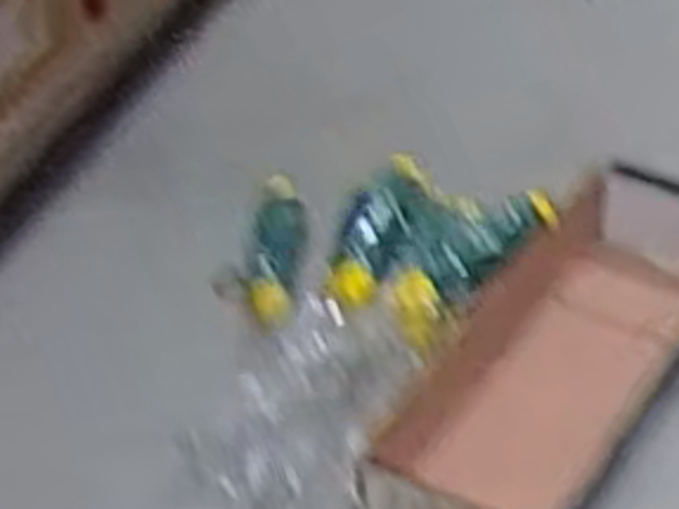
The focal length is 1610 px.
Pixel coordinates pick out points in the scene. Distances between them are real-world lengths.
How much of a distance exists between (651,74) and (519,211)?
546 millimetres

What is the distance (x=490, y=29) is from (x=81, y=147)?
437mm

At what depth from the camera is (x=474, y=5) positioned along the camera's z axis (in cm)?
153.0

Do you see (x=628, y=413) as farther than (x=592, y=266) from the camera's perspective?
No

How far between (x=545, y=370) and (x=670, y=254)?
137 millimetres

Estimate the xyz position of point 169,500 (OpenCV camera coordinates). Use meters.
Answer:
(-0.100, 0.146, 0.970)

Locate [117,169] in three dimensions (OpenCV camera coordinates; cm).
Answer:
(-16.9, -6.5, 125.8)

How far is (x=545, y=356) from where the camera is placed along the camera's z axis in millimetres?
1008

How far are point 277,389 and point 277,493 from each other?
0.068 meters

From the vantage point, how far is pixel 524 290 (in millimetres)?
1055

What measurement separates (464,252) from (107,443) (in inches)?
10.06

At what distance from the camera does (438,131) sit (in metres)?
1.634

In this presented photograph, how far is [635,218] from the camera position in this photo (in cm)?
106.3

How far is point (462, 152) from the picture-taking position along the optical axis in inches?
64.70

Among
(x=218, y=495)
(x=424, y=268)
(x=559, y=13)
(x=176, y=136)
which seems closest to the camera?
(x=218, y=495)

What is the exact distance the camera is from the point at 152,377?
1.040m

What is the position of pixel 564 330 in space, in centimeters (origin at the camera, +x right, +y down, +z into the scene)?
(14.3, 4.9, 102.1)

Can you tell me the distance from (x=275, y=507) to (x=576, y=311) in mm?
250

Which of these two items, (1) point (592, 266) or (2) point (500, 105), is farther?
(2) point (500, 105)

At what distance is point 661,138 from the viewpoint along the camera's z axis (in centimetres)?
158.0

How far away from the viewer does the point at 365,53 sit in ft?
5.348

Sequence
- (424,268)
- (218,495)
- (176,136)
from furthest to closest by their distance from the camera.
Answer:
(176,136) → (424,268) → (218,495)

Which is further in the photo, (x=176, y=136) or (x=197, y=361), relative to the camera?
(x=176, y=136)
